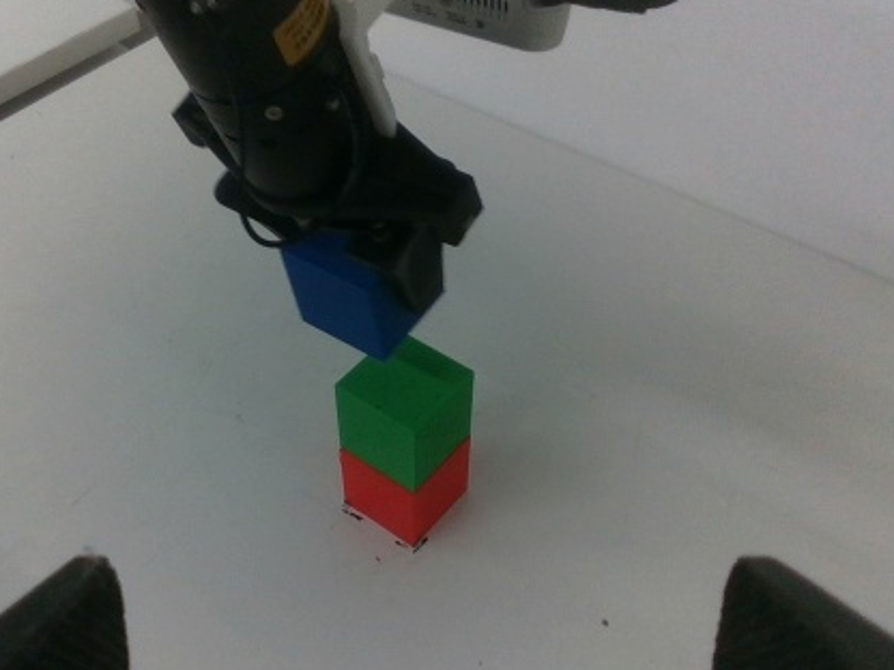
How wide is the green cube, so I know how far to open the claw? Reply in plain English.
Looks like 7.0 cm.
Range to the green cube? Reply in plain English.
Its depth is about 46.5 cm.
